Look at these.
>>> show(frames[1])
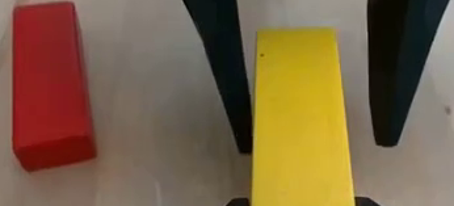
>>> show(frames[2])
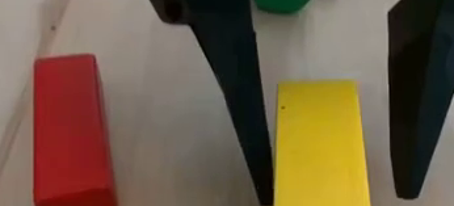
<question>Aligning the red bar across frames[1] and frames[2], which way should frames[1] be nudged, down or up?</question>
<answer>Down</answer>
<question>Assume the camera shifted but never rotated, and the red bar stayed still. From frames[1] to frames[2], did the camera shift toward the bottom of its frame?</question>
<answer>No</answer>
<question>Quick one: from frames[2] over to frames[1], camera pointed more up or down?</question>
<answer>Down</answer>
